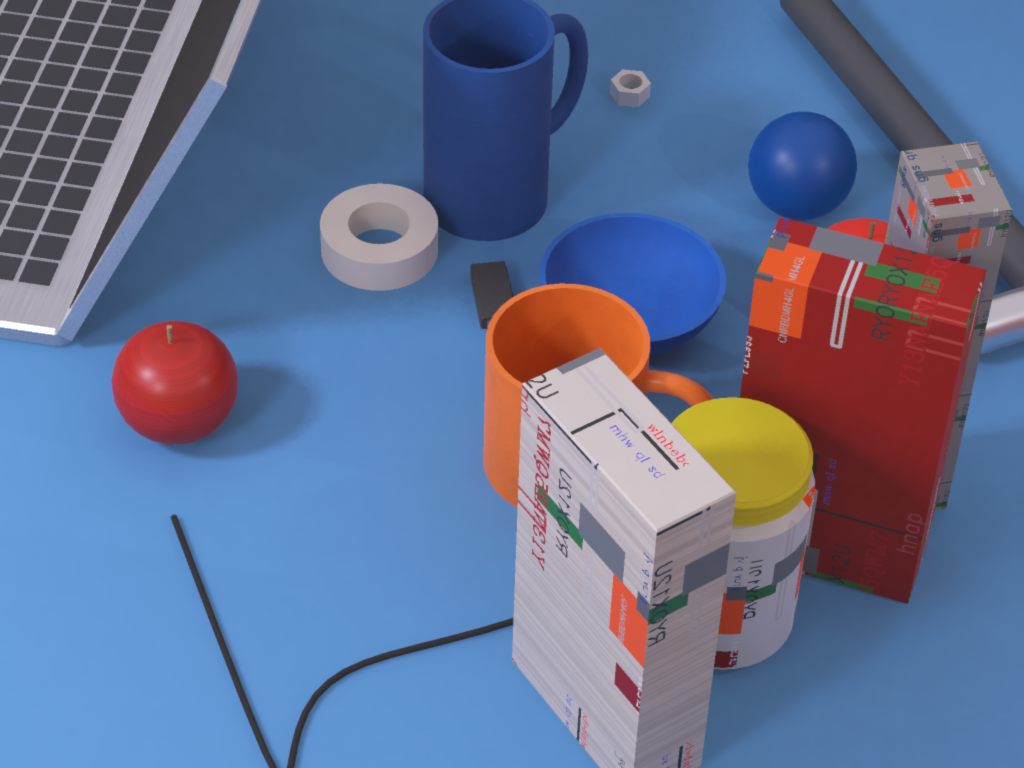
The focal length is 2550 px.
| the mug at (493, 112) z-depth | 1.27 meters |
| distance from camera to the ball at (802, 165) | 1.31 meters |
| the box at (863, 389) distance to camera | 1.08 meters |
| which nearer point (588, 382) or point (542, 211) | point (588, 382) |
